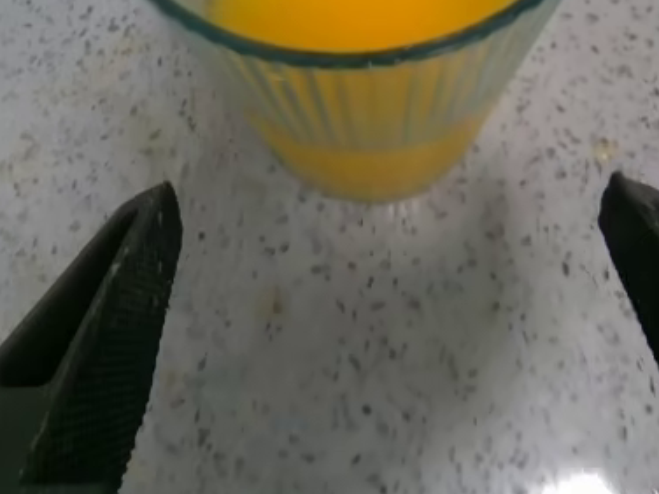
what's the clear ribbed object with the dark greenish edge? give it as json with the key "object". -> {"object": "cup"}
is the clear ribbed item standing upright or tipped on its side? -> it's standing upright.
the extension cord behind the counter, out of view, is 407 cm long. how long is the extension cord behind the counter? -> the extension cord is 407 cm long.
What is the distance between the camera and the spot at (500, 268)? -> About 17.7 cm
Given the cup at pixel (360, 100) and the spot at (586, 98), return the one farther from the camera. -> The spot at (586, 98)
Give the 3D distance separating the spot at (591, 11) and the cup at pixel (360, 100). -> About 14.0 cm
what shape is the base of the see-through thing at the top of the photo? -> its base is round.
